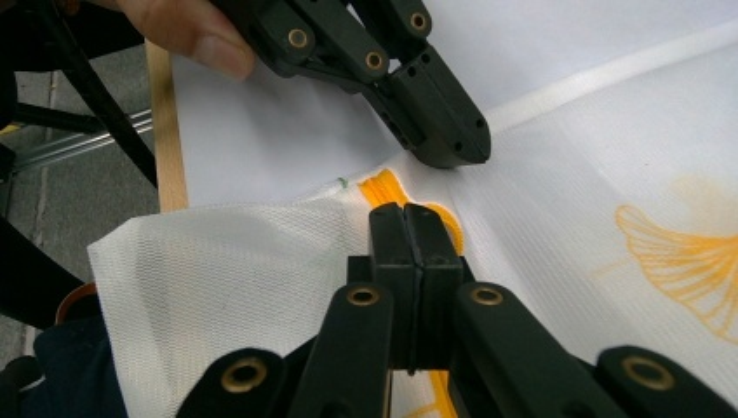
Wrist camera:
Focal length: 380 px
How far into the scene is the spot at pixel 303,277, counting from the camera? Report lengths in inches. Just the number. 4.9
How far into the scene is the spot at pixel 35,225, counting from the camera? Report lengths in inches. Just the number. 37.4
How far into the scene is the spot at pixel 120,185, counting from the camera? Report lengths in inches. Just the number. 38.4
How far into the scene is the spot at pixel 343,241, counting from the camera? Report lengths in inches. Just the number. 4.8
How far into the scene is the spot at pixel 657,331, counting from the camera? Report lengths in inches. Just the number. 4.1
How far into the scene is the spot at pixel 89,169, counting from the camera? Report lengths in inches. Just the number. 39.8
